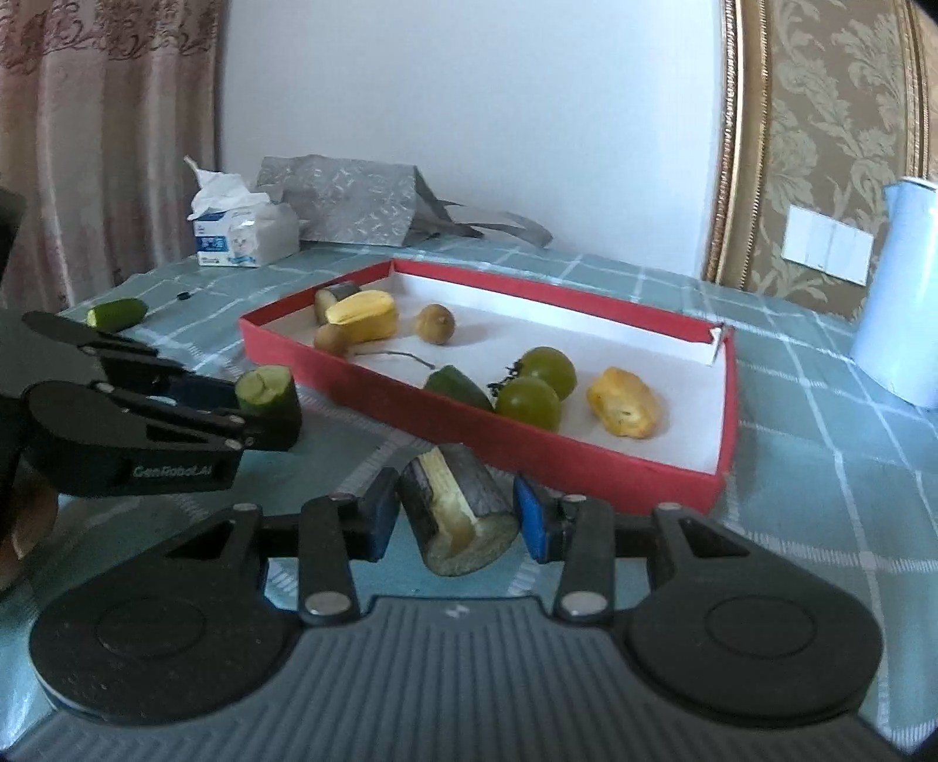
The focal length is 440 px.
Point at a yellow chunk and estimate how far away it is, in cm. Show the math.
Pixel: (366, 316)
Opposite edges: (329, 323), (397, 310)
Size in the image = √((397 - 329)² + (323 - 310)²) = 69 px
Physical size ≈ 5.0 cm
Depth = focal length × physical size / size in the image = 440 × 5.0 / 69 = 31.9 cm
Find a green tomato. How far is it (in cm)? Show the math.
Pixel: (526, 400)
Opposite edges: (500, 390), (560, 410)
Size in the image = √((560 - 500)² + (410 - 390)²) = 63 px
Physical size ≈ 3.3 cm
Depth = focal length × physical size / size in the image = 440 × 3.3 / 63 = 23.0 cm
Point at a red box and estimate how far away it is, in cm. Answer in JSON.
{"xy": [568, 464], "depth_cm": 18.8}
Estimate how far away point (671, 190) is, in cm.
65.7
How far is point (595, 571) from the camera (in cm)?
6.5
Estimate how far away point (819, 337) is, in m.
0.388
